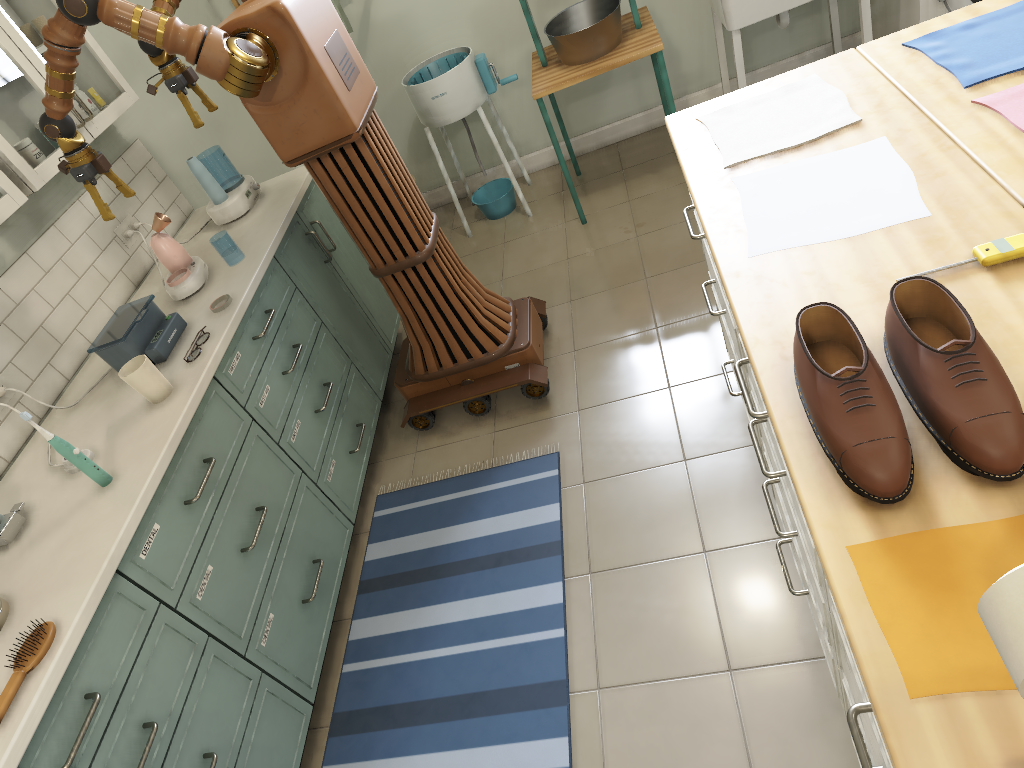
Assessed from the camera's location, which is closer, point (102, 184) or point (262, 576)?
point (262, 576)

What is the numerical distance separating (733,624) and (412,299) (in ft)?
4.276

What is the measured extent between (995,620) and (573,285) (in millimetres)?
2329

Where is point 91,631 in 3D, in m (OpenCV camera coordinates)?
(-0.753, 0.443, 1.212)

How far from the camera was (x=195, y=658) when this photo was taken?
1411 millimetres

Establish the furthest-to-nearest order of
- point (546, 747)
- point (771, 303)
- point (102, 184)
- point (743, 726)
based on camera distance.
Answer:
point (102, 184) > point (546, 747) > point (743, 726) > point (771, 303)

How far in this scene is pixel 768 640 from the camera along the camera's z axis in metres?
1.514

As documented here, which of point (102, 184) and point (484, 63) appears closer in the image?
point (102, 184)

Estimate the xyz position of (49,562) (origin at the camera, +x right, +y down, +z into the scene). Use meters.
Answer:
(-0.904, 0.349, 1.324)

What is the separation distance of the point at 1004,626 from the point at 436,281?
1819 millimetres

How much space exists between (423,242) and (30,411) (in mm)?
1152

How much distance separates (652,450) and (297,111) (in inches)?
52.65

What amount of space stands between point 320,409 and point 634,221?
5.231 feet

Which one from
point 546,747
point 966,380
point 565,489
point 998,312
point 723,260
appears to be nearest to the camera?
point 966,380

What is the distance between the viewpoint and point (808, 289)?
3.285ft

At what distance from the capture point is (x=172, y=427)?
4.947 ft

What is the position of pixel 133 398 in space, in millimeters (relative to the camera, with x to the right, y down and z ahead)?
(-939, 36, 1680)

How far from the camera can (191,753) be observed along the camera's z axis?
1342 millimetres

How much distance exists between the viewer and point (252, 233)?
2.176 meters

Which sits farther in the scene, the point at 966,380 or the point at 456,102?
the point at 456,102

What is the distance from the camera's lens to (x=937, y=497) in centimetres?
71.6

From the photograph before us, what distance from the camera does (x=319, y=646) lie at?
1802 mm

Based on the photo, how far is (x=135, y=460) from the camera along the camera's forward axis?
146.9 cm
